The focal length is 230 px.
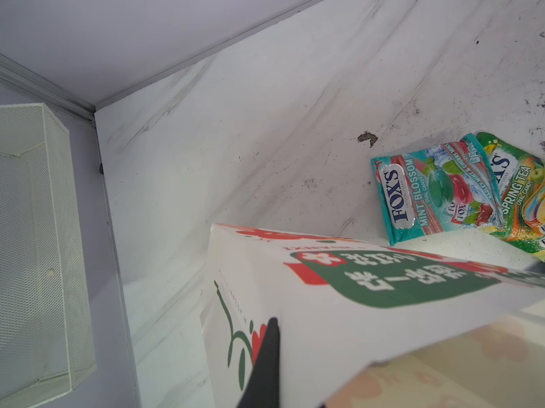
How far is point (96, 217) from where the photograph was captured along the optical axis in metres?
0.482

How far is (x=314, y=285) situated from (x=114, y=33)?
1.824 ft

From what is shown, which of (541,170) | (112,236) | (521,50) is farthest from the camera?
(112,236)

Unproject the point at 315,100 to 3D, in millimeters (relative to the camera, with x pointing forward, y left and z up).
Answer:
(416, -79, 177)

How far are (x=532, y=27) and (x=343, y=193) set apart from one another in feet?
1.267

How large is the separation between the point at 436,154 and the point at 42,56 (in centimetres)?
69.2

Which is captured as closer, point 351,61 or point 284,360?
point 284,360

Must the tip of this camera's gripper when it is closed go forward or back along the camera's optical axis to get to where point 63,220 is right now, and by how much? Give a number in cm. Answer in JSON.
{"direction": "forward", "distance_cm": 20.2}

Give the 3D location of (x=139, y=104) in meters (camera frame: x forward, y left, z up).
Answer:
(0.508, 0.285, 0.202)

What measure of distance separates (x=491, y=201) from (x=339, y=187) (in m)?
0.204

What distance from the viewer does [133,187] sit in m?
0.489

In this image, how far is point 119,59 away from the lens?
474 millimetres

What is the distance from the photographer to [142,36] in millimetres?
443

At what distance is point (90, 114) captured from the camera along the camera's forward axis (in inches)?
21.62

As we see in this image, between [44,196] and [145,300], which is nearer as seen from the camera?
[44,196]

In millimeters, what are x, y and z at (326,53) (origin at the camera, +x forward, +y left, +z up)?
(421, -101, 261)

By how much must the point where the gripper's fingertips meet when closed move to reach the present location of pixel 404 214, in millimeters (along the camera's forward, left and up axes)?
(239, -193, 36)

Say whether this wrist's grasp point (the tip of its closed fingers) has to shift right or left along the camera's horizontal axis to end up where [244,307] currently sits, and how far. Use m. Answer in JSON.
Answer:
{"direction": "left", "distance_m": 0.018}

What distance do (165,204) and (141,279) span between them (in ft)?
0.466

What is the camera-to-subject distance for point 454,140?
0.355m

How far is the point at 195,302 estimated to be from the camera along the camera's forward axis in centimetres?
42.8

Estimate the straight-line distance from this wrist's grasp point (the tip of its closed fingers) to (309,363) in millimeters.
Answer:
34

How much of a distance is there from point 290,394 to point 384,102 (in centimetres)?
43.1

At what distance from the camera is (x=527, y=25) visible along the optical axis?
0.347 metres

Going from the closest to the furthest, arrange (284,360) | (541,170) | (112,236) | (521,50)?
(284,360) → (541,170) → (521,50) → (112,236)

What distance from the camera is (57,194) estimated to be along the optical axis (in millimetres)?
292

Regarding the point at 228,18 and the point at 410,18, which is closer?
the point at 410,18
